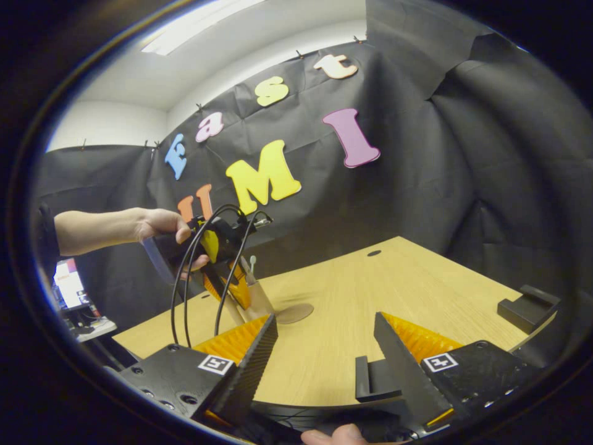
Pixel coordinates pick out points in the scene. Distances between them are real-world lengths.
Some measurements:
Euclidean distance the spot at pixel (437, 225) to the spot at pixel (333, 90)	89.7 cm
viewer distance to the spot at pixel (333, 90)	79.9 cm
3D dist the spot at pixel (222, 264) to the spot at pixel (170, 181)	135.8 cm
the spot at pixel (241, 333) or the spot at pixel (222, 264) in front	The spot at pixel (241, 333)
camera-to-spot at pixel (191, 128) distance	119.6 cm
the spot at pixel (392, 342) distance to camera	9.0 cm
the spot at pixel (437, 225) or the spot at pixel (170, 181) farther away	The spot at pixel (170, 181)
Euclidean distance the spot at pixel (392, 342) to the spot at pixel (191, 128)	167.3 cm
